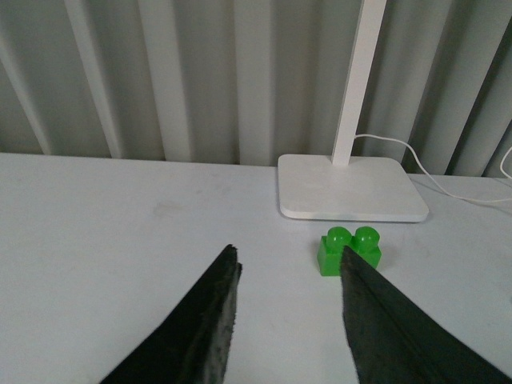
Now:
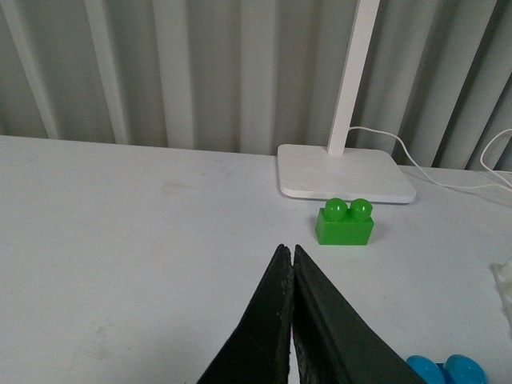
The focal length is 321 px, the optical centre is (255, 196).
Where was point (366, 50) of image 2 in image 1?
[371, 53]
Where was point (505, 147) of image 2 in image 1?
out of view
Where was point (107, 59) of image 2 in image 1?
[93, 70]
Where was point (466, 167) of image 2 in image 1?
[483, 174]
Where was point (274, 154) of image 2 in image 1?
[275, 165]
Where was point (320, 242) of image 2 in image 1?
[322, 273]
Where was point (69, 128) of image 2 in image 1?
[60, 141]
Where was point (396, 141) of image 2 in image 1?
[406, 148]
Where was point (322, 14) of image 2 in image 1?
[322, 12]
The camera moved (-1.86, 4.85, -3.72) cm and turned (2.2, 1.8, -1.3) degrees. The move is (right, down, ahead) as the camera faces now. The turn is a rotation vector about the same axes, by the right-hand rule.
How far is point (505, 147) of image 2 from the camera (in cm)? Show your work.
Match in image 1: out of view, so can't triangulate
Estimated depth ≈ 59.7 cm
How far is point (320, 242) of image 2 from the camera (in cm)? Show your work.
Match in image 1: (322, 273)
Lens distortion: small
With the camera's turn undone = (322, 273) rotated by (-2.2, -1.8, 1.3) degrees = (310, 287)
Shift in y = 287 − 242 = 45 px
Pixels from centre = 287 − 196 = 91 px
Depth = (focal length × move down − pixels from centre × move ahead) / shift = (321 × 4.85 − 91 × (-3.72)) / 45 = (1556.85 − (-338.52)) / 45 = 1895.37 / 45 = 42.1 cm
